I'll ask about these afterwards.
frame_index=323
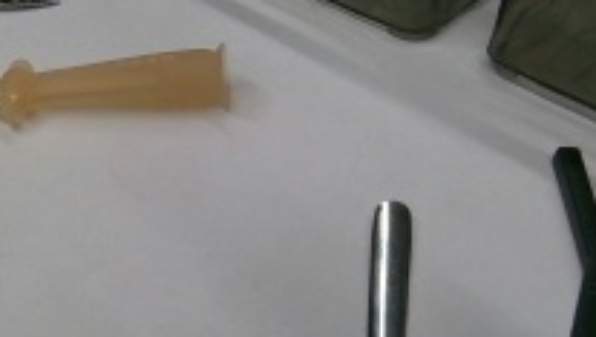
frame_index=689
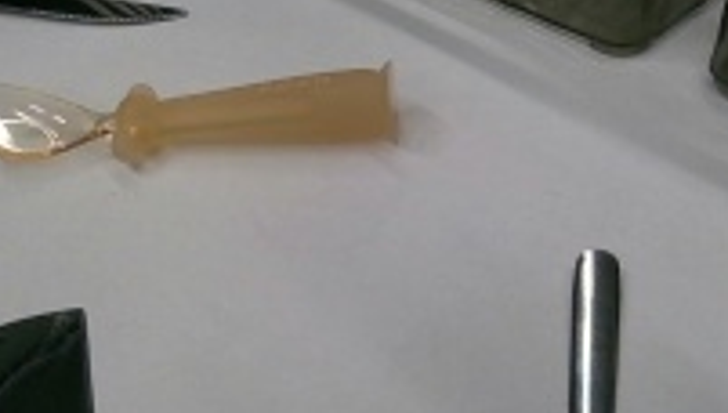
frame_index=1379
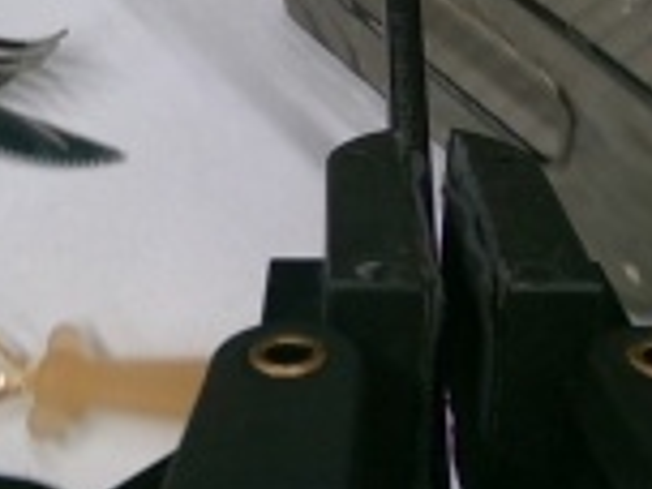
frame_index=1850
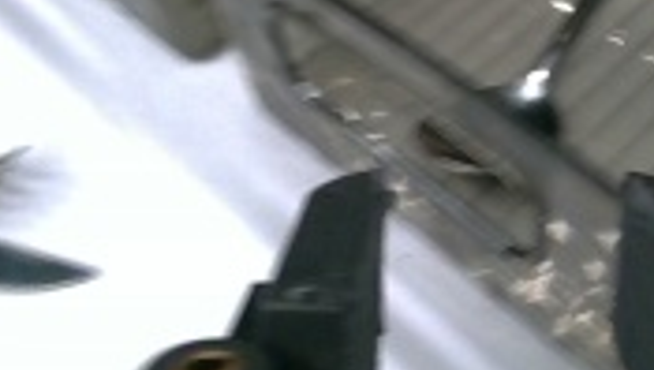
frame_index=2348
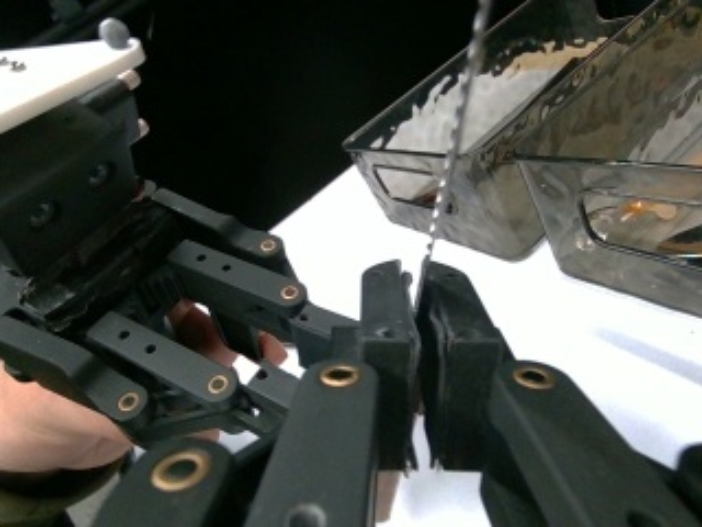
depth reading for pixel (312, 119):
109.9 centimetres
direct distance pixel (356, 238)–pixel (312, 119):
75.7 centimetres
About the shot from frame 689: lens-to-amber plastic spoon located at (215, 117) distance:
21.9 centimetres
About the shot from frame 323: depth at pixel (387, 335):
15.1 centimetres
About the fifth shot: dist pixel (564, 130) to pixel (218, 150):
89.5 centimetres
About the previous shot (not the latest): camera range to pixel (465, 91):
14.4 centimetres
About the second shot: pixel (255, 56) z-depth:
25.7 centimetres
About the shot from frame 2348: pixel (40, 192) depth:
12.5 centimetres
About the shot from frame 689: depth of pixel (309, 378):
16.4 centimetres
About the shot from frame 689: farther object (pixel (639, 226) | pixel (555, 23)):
Pixel (555, 23)
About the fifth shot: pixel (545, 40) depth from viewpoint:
43.9 centimetres
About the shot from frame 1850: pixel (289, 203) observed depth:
23.2 centimetres
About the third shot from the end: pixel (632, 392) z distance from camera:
6.6 centimetres
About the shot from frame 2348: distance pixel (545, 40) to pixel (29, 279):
45.9 centimetres
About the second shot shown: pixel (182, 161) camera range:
22.3 centimetres
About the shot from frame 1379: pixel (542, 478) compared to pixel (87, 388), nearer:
Pixel (542, 478)
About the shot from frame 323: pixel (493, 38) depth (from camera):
21.9 centimetres
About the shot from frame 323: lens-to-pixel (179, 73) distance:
20.3 centimetres
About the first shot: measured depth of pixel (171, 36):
24.2 centimetres
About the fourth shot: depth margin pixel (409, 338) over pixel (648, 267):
11.5 centimetres
